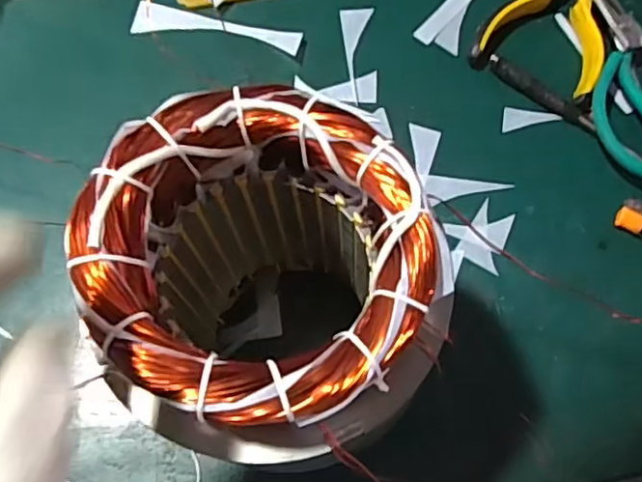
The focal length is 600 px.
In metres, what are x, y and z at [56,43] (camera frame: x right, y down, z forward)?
(-0.185, -0.136, 0.485)

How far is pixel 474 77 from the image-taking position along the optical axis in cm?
46.1

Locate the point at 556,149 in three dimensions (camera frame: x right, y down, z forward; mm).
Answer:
(170, -64, 429)

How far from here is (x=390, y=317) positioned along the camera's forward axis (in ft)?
0.69

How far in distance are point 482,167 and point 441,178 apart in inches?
1.24

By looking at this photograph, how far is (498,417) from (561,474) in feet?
0.17

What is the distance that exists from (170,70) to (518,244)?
27.8 centimetres

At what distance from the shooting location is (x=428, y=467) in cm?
34.8

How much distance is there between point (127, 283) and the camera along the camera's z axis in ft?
0.76

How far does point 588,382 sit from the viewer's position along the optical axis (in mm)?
356

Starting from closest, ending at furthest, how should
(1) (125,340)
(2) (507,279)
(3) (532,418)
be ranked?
(1) (125,340) → (3) (532,418) → (2) (507,279)

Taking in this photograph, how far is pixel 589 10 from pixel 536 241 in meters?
0.18

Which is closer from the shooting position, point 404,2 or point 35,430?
point 35,430

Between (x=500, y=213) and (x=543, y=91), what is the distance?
0.10 metres

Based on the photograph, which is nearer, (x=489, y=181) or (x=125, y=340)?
(x=125, y=340)

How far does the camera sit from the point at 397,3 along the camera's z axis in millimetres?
486

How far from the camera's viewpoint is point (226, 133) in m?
0.25

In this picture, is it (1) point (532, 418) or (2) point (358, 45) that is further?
(2) point (358, 45)

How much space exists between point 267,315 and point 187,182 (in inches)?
5.42

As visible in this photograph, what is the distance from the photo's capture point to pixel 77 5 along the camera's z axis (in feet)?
1.62

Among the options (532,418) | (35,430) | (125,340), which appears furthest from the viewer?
(532,418)

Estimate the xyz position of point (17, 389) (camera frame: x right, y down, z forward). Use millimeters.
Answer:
(-78, 40, 162)

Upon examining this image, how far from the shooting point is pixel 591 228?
40.3 centimetres
